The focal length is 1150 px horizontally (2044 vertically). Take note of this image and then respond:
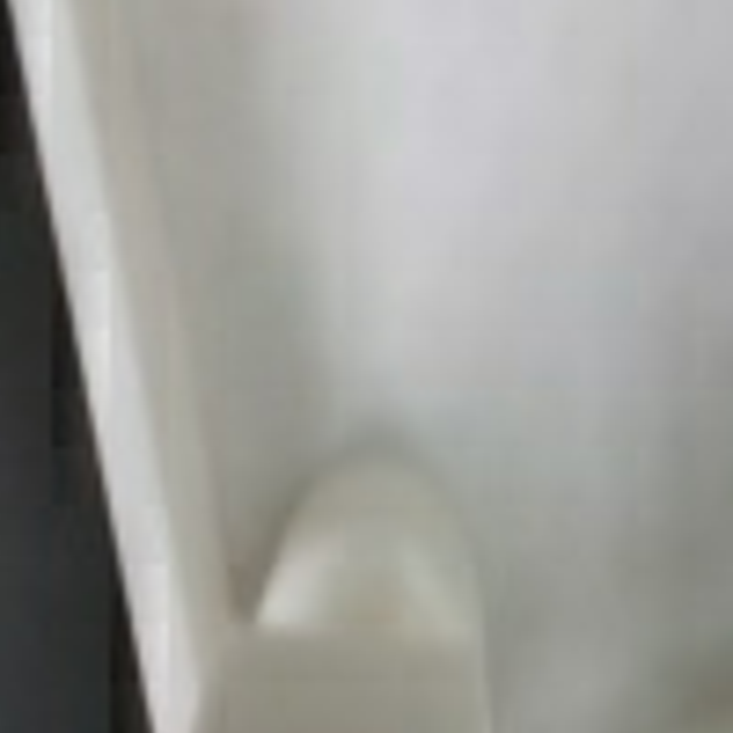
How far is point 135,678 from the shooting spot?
0.585 ft

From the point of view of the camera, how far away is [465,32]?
0.164 metres

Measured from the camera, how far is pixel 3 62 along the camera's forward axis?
17.1cm

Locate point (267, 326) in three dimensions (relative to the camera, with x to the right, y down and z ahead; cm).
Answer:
(-1.4, -0.3, 16.9)

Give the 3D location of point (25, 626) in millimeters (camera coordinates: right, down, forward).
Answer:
(-52, 22, 178)

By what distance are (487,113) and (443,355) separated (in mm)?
20

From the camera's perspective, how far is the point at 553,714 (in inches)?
6.75

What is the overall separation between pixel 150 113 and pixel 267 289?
2.2 cm

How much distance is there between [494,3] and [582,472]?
0.132 ft

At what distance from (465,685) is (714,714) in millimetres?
62

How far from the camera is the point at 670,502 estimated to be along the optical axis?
0.552 feet

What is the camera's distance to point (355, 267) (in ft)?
0.551

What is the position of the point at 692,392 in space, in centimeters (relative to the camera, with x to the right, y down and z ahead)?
(4.7, 0.2, 16.7)

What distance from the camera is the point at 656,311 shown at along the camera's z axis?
0.166 m

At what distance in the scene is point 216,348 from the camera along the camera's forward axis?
0.558 ft

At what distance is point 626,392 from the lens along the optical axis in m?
0.167

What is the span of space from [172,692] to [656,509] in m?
0.072

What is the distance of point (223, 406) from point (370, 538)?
0.115 ft
